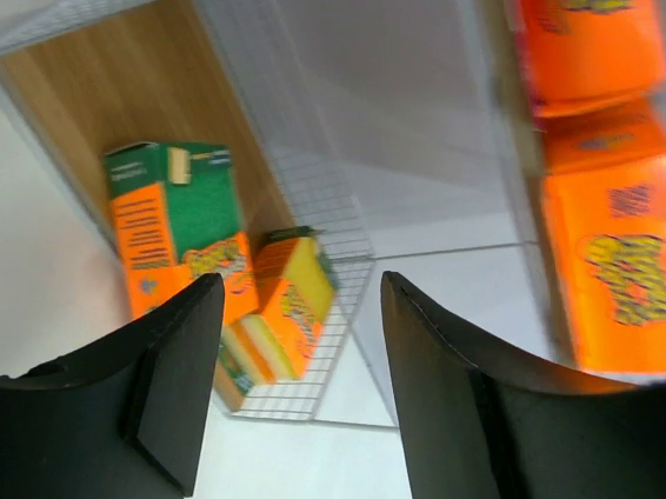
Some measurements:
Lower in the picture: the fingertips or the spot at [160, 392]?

The spot at [160, 392].

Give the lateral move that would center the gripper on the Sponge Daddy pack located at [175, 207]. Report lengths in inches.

Left: 2.9in.

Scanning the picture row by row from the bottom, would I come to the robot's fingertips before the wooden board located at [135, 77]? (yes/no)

Yes.

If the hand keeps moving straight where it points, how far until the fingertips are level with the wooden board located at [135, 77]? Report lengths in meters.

0.198m.

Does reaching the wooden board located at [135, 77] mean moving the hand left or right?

Left.

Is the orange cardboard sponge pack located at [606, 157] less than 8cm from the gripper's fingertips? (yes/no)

No.

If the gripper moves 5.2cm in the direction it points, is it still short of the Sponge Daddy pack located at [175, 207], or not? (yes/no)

Yes.

